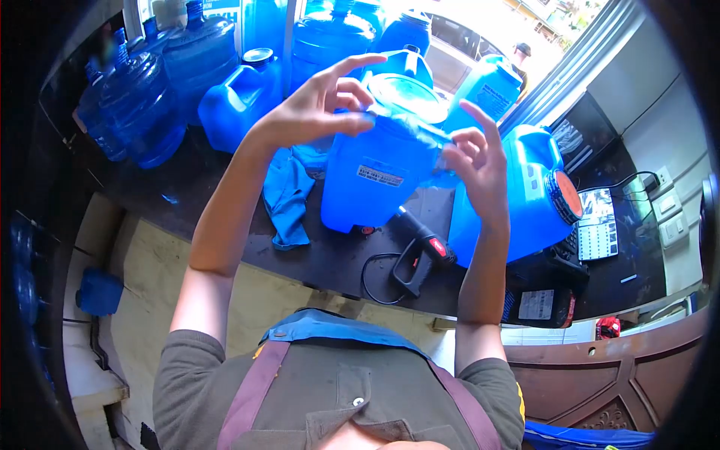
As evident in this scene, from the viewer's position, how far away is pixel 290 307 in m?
1.351

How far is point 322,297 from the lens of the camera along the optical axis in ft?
4.539

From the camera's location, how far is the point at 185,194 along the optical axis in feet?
2.637

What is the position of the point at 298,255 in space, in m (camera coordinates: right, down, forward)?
(-0.173, 0.063, 0.582)

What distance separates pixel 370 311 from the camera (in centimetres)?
143.1

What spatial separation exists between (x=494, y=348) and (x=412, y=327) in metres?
1.279

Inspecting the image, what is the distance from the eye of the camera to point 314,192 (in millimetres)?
648

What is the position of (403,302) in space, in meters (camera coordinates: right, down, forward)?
(0.104, 0.193, 0.600)

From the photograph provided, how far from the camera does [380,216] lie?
1.793ft

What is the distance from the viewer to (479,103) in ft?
2.278

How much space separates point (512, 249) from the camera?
508mm

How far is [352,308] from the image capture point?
139.7 cm

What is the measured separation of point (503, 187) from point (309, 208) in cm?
51.4

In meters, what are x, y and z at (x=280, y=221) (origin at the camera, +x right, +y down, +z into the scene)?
(-0.227, -0.025, 0.586)

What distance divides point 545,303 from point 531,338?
108.6 cm

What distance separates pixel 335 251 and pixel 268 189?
26.0 cm
